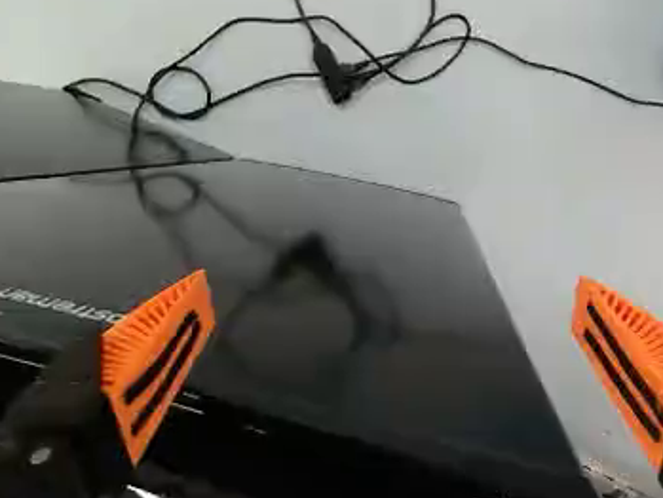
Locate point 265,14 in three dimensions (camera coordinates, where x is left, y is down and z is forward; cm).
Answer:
(13.7, -48.3, 90.7)

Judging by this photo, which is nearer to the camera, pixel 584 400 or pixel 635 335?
pixel 635 335

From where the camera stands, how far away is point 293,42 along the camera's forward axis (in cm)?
90.8

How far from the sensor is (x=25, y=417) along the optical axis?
121 millimetres

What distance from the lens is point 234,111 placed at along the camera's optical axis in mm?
967

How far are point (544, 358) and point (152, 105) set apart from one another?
0.99 meters

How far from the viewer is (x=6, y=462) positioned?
0.12 m

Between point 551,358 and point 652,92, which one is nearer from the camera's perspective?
point 652,92

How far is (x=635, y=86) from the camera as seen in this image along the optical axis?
79.4cm

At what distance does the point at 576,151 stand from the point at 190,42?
829 mm

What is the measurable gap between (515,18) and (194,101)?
0.69 meters

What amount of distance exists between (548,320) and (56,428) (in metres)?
0.96

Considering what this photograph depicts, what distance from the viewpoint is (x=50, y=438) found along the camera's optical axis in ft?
0.39

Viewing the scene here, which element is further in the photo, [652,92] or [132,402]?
[652,92]

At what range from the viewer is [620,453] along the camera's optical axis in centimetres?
96.2

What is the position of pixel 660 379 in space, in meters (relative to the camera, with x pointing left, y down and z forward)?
(-0.090, 0.036, 0.119)

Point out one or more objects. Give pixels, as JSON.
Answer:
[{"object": "black cable", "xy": [584, 80]}]

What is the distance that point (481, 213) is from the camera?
2.990ft
